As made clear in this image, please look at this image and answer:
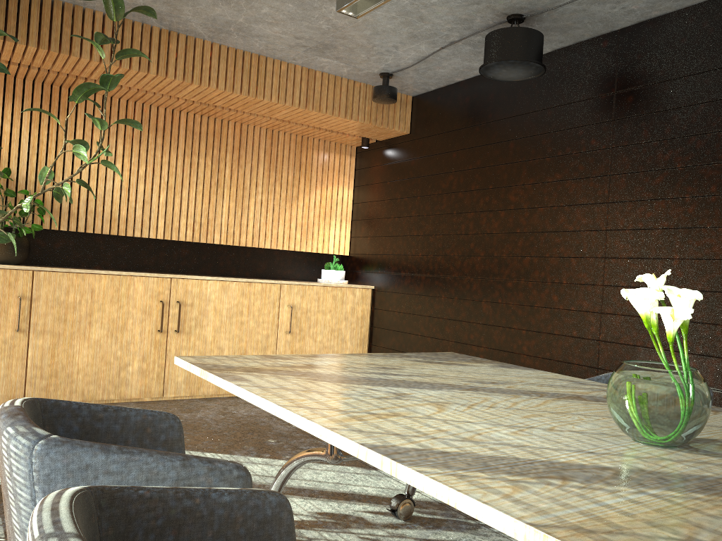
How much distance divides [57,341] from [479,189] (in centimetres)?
424

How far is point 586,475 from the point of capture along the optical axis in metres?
1.54

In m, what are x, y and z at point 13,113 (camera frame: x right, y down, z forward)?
(-3.44, -1.55, 6.18)

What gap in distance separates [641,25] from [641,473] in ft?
14.1

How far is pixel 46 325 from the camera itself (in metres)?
5.67

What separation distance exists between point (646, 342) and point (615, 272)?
593 millimetres

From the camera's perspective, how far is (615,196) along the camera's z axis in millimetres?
4923

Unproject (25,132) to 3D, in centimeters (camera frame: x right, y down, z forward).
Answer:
(-325, -134, 607)

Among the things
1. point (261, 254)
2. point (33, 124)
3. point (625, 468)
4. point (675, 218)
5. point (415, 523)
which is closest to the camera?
point (625, 468)

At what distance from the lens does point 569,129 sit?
534 cm

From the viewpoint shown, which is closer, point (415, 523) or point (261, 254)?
point (415, 523)

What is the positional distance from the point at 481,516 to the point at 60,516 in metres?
0.80

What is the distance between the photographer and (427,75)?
643 cm

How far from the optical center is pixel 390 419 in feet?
6.61

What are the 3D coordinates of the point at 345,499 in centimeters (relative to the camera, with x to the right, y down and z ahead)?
(-9, 141, 385)

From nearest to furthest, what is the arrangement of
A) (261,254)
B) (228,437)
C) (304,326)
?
1. (228,437)
2. (304,326)
3. (261,254)

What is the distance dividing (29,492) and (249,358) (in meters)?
1.62

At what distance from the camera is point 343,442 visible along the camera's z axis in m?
1.75

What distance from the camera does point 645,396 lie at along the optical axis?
1825 mm

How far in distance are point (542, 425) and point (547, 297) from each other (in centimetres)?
350

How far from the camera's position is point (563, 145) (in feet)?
17.6

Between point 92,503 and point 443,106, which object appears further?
point 443,106

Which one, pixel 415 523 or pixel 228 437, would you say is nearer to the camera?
pixel 415 523
